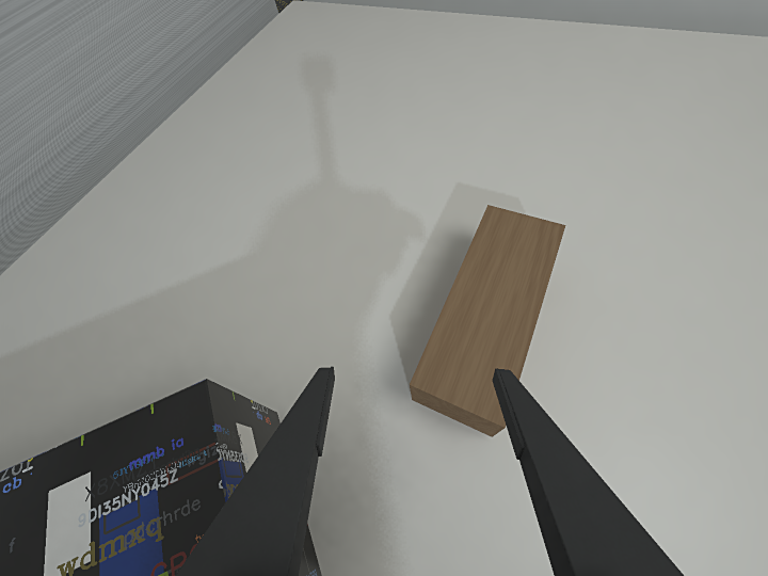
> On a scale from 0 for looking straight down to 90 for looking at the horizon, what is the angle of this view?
Approx. 30 degrees
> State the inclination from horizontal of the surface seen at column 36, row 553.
Approx. 0 degrees
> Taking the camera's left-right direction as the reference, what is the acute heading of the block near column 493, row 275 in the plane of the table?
Approx. 64 degrees
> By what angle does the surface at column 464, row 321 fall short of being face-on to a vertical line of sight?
Approx. 0 degrees
